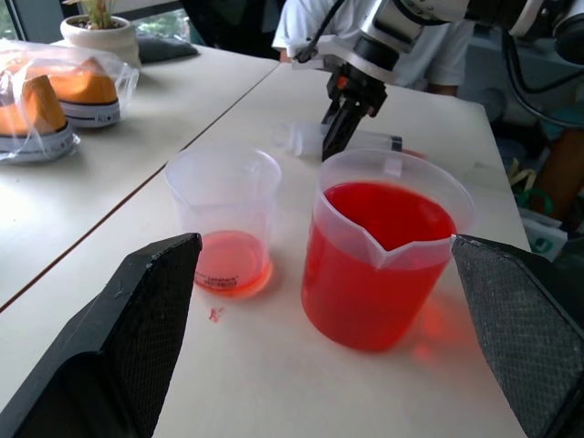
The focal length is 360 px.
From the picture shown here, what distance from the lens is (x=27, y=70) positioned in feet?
1.080

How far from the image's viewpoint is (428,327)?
0.253 metres

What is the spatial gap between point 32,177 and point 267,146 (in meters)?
0.243

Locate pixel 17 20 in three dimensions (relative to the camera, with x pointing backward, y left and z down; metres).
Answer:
(-0.937, 0.724, -0.529)

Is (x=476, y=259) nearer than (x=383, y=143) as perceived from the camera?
Yes

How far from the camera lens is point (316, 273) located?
22.4cm

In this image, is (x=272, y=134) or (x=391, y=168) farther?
(x=272, y=134)

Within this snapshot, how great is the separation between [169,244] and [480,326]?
0.079 m

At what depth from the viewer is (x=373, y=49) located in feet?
1.166

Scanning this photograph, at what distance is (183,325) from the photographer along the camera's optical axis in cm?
8.6

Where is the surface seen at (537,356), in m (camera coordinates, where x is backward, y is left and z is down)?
(-0.066, -0.045, 0.025)

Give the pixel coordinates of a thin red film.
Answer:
(230, 265)

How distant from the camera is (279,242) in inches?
12.10

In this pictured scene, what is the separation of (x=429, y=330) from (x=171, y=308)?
0.220 m

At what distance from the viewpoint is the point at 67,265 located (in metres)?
0.266

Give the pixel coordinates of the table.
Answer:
(438,117)

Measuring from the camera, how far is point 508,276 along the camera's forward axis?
0.241 feet

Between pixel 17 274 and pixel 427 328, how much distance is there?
294 mm

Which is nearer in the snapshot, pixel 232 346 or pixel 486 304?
pixel 486 304
